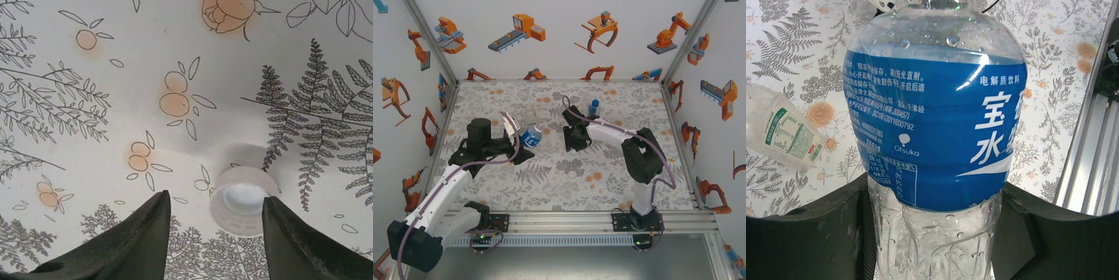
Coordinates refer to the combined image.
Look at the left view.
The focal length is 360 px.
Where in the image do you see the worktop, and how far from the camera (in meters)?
(34, 19), 0.151 meters

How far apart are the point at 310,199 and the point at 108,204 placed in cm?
10.2

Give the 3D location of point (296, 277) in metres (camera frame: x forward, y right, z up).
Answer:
(0.080, 0.025, -0.032)

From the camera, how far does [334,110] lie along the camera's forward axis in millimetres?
138

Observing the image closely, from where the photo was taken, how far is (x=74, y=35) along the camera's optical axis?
150 mm

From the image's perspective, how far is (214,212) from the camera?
17.3 centimetres

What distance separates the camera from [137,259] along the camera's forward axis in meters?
0.089

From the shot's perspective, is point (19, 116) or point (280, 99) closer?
point (280, 99)

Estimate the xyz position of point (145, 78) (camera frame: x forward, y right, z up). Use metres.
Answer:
(0.151, -0.016, 0.025)

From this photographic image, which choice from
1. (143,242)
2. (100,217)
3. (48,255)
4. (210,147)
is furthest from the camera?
(48,255)

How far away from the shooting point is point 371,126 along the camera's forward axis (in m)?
0.137

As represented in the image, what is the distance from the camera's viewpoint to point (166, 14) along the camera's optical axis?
136 millimetres

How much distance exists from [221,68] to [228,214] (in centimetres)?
7.1

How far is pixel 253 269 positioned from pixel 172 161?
0.077m

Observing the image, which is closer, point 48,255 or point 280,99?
point 280,99

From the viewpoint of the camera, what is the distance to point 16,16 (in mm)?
152

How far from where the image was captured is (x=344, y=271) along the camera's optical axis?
2.65 inches
